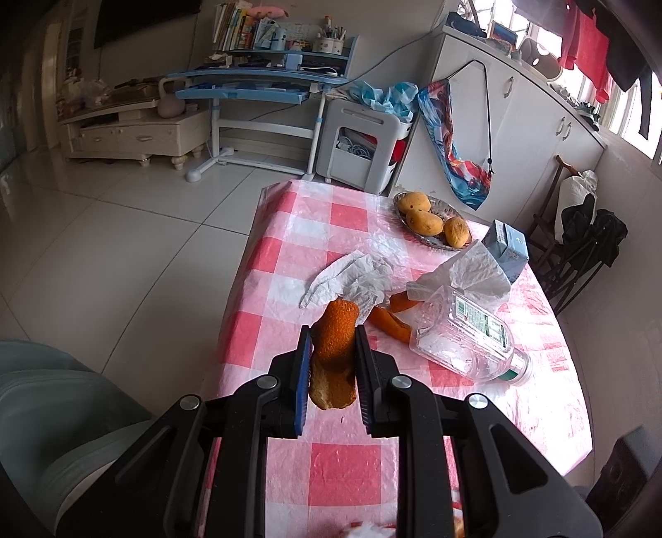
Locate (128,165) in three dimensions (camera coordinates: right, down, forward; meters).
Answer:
(-1.287, -0.666, 1.162)

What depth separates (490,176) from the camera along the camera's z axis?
104.3cm

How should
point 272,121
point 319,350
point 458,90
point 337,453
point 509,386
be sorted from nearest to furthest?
point 319,350 → point 337,453 → point 509,386 → point 458,90 → point 272,121

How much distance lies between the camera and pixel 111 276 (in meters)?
0.667

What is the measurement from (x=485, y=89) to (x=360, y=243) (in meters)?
1.128

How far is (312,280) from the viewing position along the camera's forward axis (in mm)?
277

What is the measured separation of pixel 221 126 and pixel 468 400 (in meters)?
1.530

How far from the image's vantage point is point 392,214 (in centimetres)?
40.4

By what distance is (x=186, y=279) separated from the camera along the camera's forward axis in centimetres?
74.0

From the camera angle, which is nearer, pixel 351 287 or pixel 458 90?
pixel 351 287

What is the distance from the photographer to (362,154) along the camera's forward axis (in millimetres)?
1122

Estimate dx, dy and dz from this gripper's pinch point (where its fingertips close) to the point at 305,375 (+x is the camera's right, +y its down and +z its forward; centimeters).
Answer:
(-0.8, 0.3, -4.6)

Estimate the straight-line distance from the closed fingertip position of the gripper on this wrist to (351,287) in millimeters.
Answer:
145

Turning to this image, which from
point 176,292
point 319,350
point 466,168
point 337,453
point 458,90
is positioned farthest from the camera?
point 466,168

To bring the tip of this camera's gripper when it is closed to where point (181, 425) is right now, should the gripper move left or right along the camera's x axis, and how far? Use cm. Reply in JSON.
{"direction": "left", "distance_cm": 4.2}

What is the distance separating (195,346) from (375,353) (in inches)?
25.84

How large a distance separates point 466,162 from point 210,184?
4.182 feet

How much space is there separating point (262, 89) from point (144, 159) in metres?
0.961

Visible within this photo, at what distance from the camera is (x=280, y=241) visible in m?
0.305

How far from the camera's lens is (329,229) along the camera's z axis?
1.132 ft

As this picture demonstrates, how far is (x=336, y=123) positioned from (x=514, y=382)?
118.1 cm

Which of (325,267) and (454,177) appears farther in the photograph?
(454,177)

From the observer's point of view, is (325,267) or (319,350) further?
(325,267)

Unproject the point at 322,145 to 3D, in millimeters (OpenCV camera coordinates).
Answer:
(-32, -612, 1160)

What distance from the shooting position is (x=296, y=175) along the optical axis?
131.9 cm

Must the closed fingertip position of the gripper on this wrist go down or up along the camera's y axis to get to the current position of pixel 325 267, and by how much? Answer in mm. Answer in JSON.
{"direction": "up", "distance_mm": 36}

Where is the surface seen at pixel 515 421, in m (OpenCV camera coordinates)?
(0.208, 0.170, 0.189)
